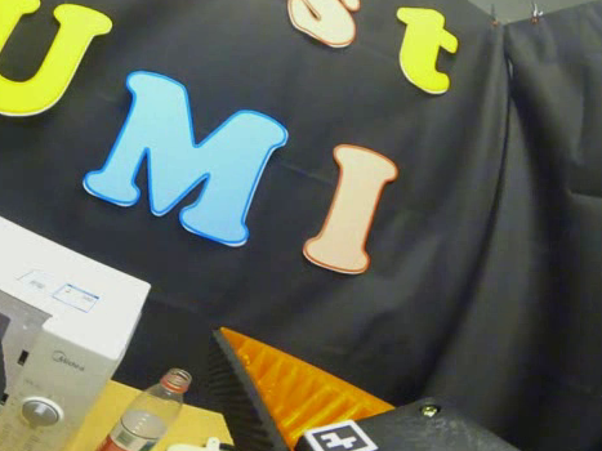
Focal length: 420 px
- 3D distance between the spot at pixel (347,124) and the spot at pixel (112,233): 58.9 cm
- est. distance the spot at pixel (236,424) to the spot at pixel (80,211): 77.6 cm
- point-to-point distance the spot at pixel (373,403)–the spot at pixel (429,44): 112.0 cm
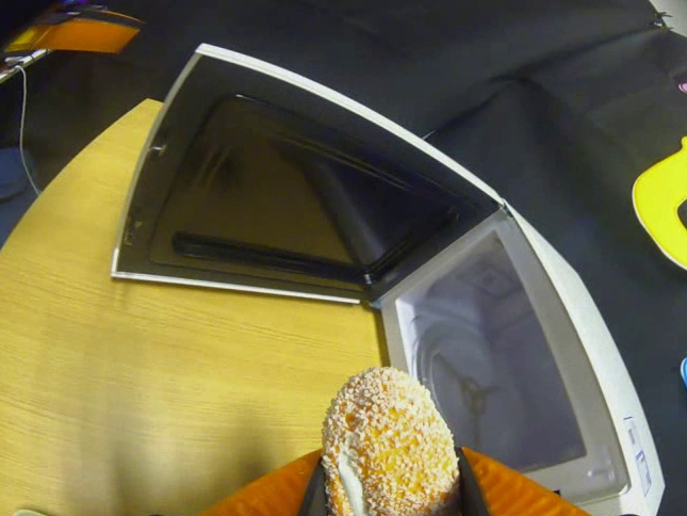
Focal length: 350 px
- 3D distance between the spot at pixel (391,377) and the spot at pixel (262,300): 27.5 cm
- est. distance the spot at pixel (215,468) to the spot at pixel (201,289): 20.3 cm
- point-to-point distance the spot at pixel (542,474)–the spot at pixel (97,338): 39.9 cm
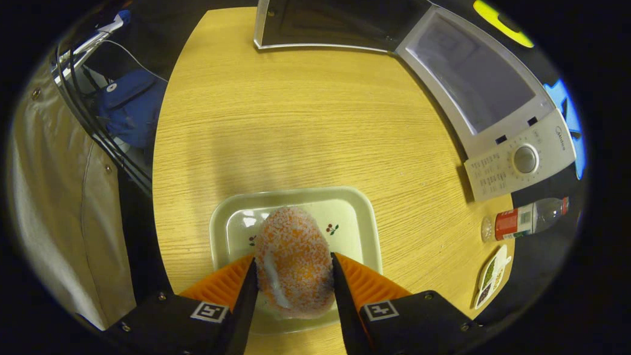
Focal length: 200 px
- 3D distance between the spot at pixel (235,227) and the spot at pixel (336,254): 9.3 cm
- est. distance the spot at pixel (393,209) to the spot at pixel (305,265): 13.8 cm
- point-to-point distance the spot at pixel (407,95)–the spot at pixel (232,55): 31.0 cm
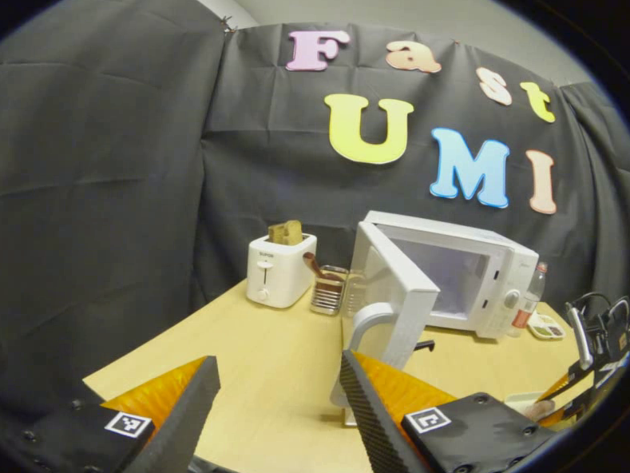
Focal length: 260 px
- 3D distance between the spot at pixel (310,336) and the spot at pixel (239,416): 27.7 cm
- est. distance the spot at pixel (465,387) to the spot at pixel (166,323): 101.6 cm
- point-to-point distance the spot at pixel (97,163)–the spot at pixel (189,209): 44.3 cm
